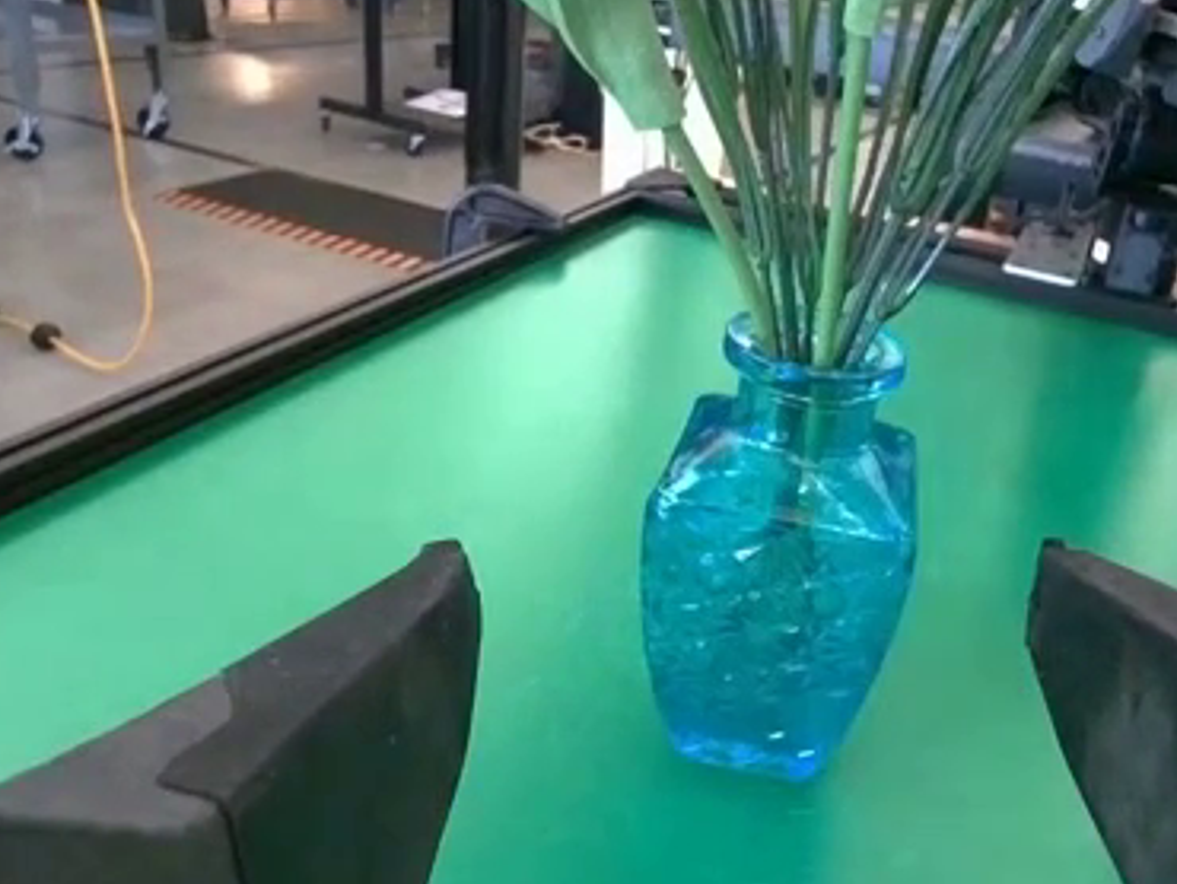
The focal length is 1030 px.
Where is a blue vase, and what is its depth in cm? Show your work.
Position in the image: (777, 532)
Endpoints: (643, 532), (911, 568)
Size in pixels = sqrt((911 - 643)**2 + (568 - 532)**2) = 270 px
Actual size ~ 6.8 cm
Distance from the camera = focal length * actual size / size in pixels = 1030 * 6.8 / 270 = 25.9 cm
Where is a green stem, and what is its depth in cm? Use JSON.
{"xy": [857, 39], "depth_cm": 20.6}
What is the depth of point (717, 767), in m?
0.300
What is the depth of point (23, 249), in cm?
291.5
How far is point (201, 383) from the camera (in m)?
0.451
